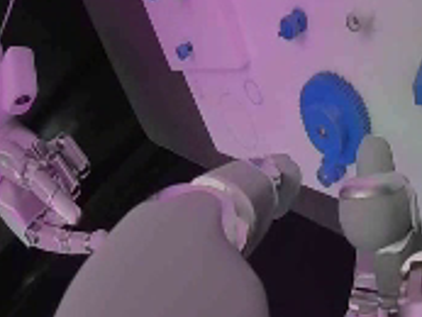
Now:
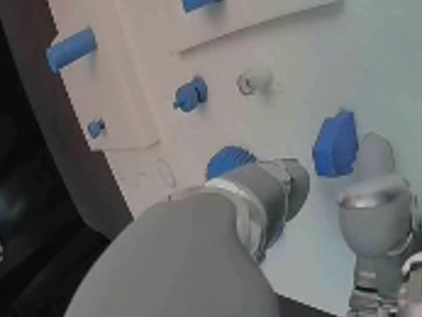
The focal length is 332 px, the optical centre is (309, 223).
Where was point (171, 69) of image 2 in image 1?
[272, 1]
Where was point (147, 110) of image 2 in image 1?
[240, 36]
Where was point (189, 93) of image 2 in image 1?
[291, 24]
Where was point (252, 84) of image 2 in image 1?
[359, 22]
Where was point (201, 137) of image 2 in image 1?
[297, 63]
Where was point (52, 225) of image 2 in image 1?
[112, 144]
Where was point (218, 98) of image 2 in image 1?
[317, 30]
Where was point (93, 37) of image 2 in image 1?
out of view
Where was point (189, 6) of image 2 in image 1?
out of view
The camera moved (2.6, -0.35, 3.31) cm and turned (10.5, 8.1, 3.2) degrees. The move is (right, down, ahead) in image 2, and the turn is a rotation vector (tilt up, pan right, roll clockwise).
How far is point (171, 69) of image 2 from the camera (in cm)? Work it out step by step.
Same point in image 1: (272, 1)
Lens distortion: too large to triangulate
Depth ≈ 20.7 cm
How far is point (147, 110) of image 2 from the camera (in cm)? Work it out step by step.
Same point in image 1: (240, 36)
Lens distortion: too large to triangulate
Depth ≈ 24.5 cm
